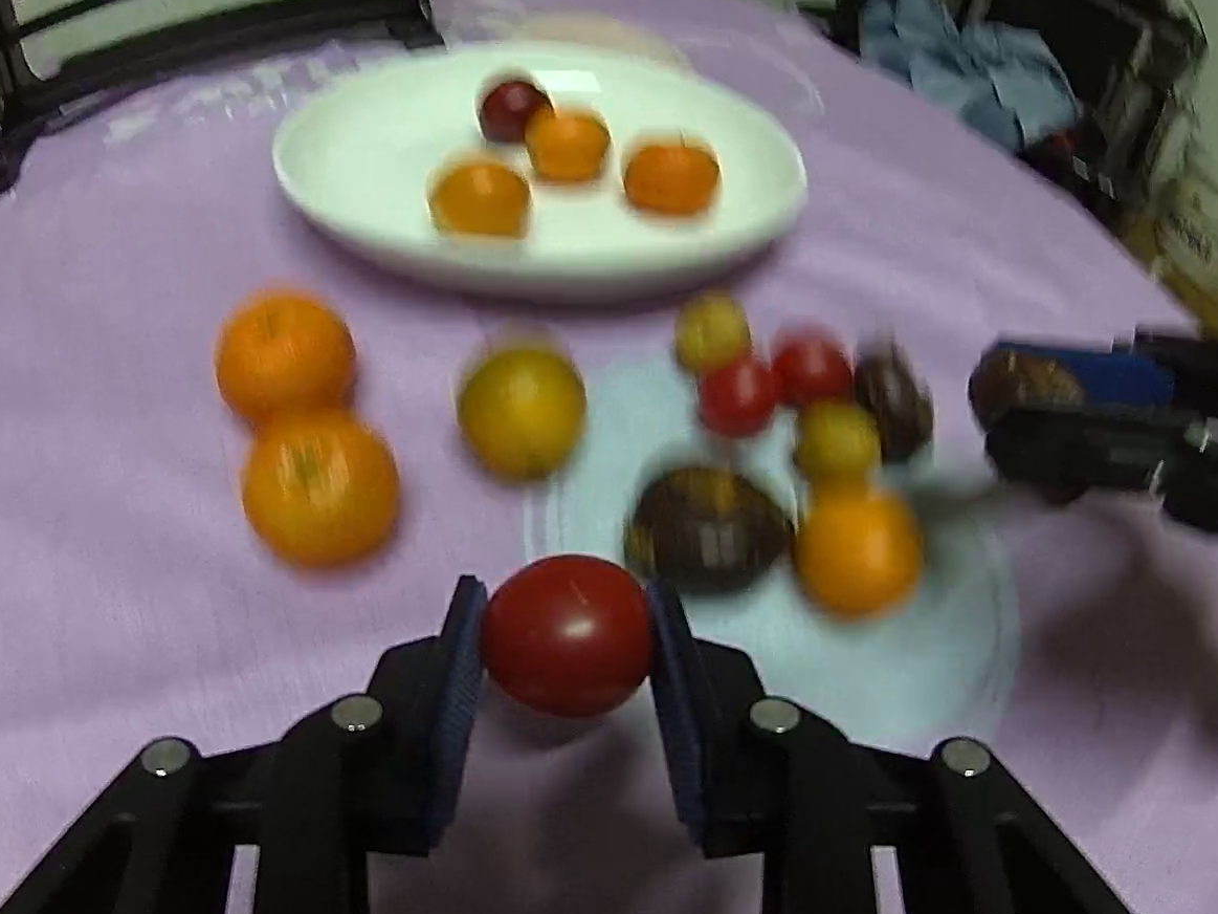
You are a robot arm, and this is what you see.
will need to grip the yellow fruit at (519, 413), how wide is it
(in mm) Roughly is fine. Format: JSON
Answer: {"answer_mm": 37}
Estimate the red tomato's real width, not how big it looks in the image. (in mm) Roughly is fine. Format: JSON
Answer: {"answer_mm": 29}
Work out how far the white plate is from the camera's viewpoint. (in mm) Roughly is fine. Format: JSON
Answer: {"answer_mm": 299}
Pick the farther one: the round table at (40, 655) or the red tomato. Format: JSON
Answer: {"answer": "round table"}
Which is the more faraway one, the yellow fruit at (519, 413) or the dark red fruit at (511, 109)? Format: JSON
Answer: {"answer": "dark red fruit"}
